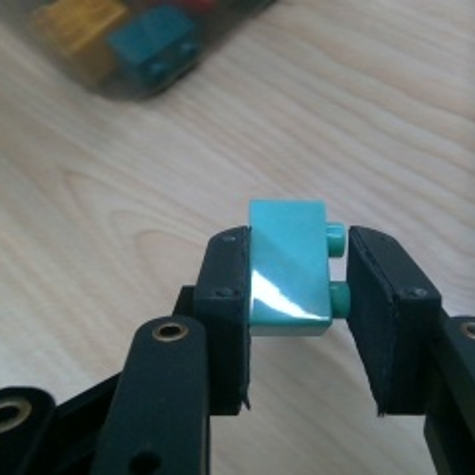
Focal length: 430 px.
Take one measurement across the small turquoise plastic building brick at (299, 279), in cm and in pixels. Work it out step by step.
Physical span: about 3.1 cm
Edges: (299, 202), (299, 335)
Span in pixels = 335 - 202 = 133 px
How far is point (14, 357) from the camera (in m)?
0.147
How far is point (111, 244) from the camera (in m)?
0.161
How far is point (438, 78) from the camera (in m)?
0.175
